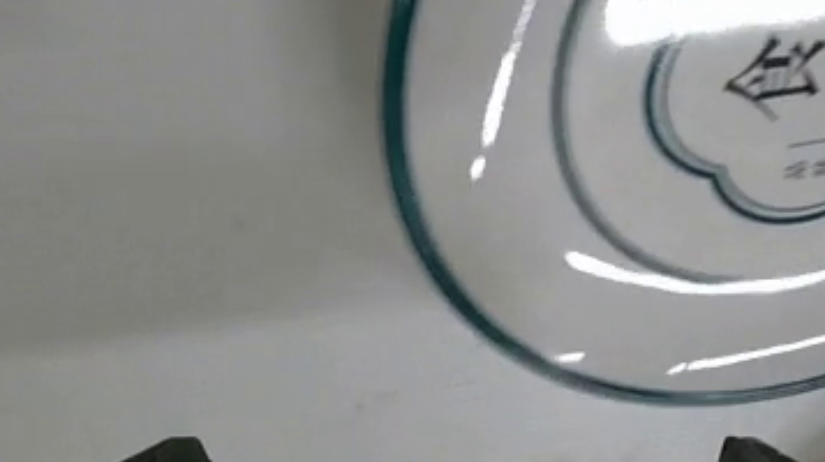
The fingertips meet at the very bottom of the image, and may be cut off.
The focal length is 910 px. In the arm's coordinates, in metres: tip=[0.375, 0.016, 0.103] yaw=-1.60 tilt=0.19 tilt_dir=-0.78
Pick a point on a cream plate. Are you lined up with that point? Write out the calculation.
Cream plate: at (770, 79)
Where the gripper would land: (421, 205)
Error right in the image ≈ 0.078 m
Error up in the image ≈ 0.023 m
Image right, in the arm's axes = (cos(yaw), sin(yaw)) = (cos(-1.60), sin(-1.60)) = (-0.029, -1.000)
Image up, in the arm's axes = (-sin(yaw), cos(yaw)) = (1.000, -0.029)
Move = error right × image right + error up × image up = 0.078 × (-0.029, -1.000) + 0.023 × (1.000, -0.029) = (0.021, -0.079) m
Target = tip + move = (0.375, 0.016) + (0.021, -0.079) = (0.396, -0.063) m
Distance to move = √(0.021² + (-0.079)²) = 0.082 m
Lined up (within 0.02 m)? 0.082 ≥ 0.02, so no
